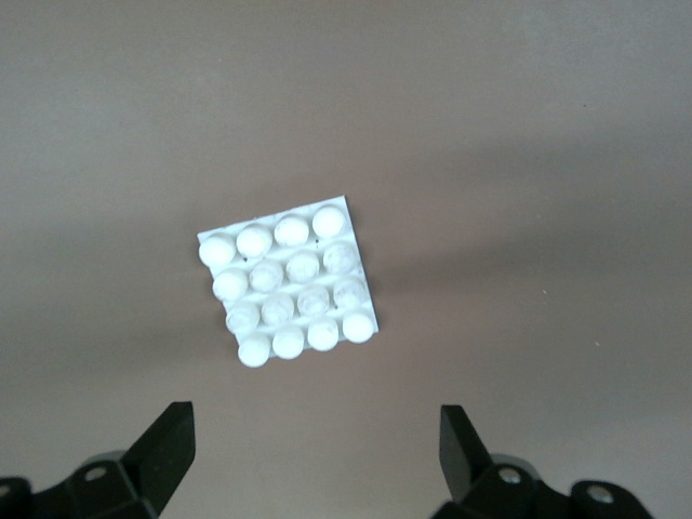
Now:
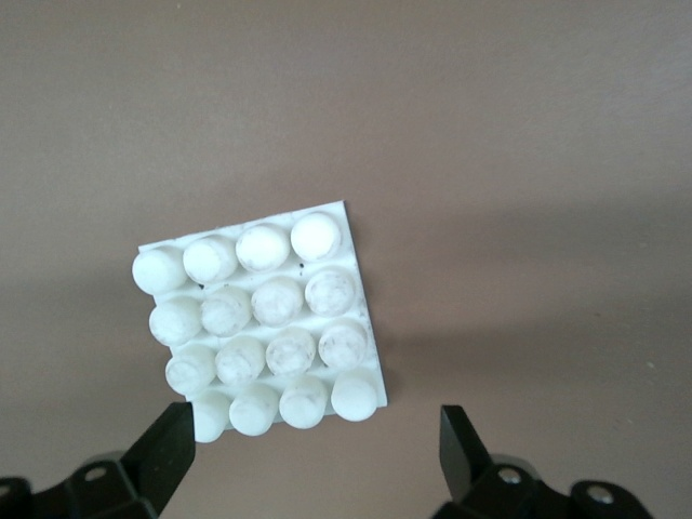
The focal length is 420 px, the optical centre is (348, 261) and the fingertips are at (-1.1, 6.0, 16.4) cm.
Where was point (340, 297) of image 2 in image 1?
[347, 262]
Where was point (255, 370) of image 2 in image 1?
[290, 314]
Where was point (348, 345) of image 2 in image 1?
[354, 293]
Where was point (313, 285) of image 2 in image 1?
[329, 255]
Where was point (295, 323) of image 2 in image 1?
[317, 281]
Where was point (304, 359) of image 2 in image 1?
[324, 304]
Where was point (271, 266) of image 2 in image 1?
[300, 244]
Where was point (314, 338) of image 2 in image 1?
[328, 289]
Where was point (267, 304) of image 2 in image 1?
[298, 270]
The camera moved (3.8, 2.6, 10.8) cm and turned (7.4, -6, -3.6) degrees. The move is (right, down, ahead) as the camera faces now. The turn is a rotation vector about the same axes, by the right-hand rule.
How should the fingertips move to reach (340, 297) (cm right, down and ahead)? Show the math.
Same point in image 1: (347, 262)
Lens distortion: small
With the camera's turn undone = (347, 262) rotated by (-7.4, 6, 3.6) degrees = (390, 318)
Disparity in x = 390 - 340 = 50 px
Pixels from centre = 390 - 348 = 42 px
Depth = (focal length · move right - pixels from centre · move ahead) / disparity = (420 · 3.8 - 42 · 10.8) / 50 = (1596 - 453.6) / 50 = 1142.4 / 50 = 22.8 cm
Right of the camera = (x - centre x) · depth / focal length = (340 - 348) · 22.8 / 420 = -0.4 cm
Down from the camera = (y - centre y) · depth / focal length = (297 - 261) · 22.8 / 420 = 2.0 cm
Offset = (right, down, depth) - fingertips = (-0.4, 2.0, 22.8) - (-1.1, 6.0, 16.4) = (0.7, -4.0, 6.4) cm
Would the fingertips close on that exact spot? no
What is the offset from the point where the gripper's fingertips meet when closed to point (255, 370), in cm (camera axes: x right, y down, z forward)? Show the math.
Same point in image 1: (290, 314)
Lens distortion: small
With the camera's turn undone = (290, 314) rotated by (-7.4, 6, 3.6) degrees = (329, 367)
Disparity in x = 329 - 255 = 74 px
Pixels from centre = 329 - 348 = -19 px
Depth = (focal length · move right - pixels from centre · move ahead) / disparity = (420 · 3.8 - (-19) · 10.8) / 74 = (1596 - (-205.2)) / 74 = 1801.2 / 74 = 24.3 cm
Right of the camera = (x - centre x) · depth / focal length = (255 - 348) · 24.3 / 420 = -5.4 cm
Down from the camera = (y - centre y) · depth / focal length = (370 - 261) · 24.3 / 420 = 6.3 cm
Offset = (right, down, depth) - fingertips = (-5.4, 6.3, 24.3) - (-1.1, 6.0, 16.4) = (-4.3, 0.3, 7.9) cm
Would the fingertips close on that exact spot? no
